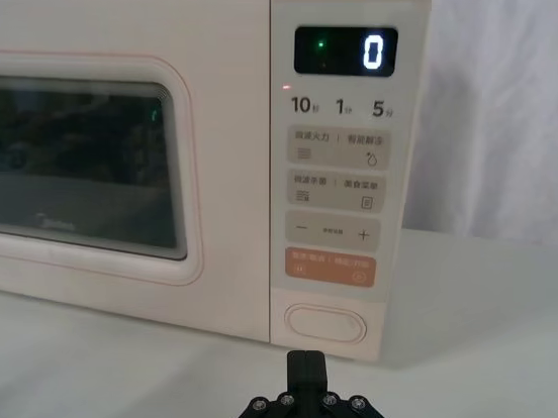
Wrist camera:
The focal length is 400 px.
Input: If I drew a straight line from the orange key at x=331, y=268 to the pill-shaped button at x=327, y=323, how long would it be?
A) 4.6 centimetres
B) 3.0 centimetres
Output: A
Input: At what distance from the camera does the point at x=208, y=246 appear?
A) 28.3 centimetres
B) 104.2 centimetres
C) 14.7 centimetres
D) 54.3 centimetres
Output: A
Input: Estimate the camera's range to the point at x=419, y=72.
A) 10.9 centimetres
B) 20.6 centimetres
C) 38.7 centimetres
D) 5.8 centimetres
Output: B
